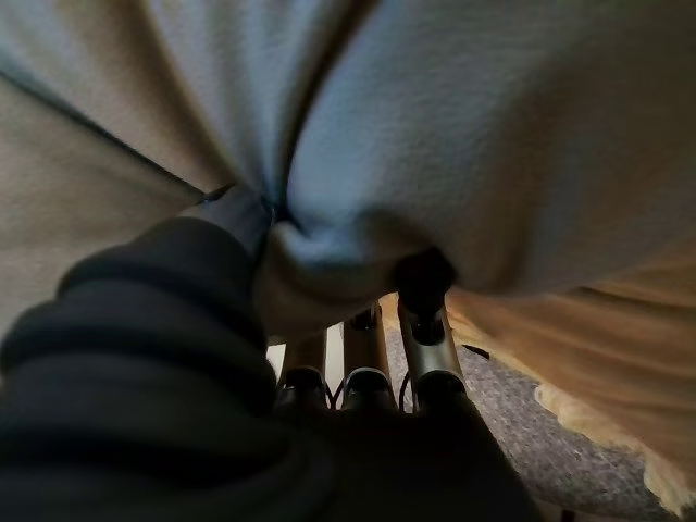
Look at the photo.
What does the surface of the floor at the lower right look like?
It is greyish and speckled, like a carpet.
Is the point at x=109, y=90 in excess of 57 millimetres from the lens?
Yes
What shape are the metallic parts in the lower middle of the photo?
Long and cylindrical, like tubes
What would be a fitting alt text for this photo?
A close-up from a gripper camera of draped, creased cloth above dark metallic cylinders, with a speckled grey floor below.
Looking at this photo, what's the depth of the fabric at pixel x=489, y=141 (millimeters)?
55 millimetres
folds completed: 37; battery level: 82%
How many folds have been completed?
37 folds
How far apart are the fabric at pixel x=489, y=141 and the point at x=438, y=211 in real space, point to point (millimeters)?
16 millimetres
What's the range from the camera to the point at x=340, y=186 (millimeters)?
70 millimetres
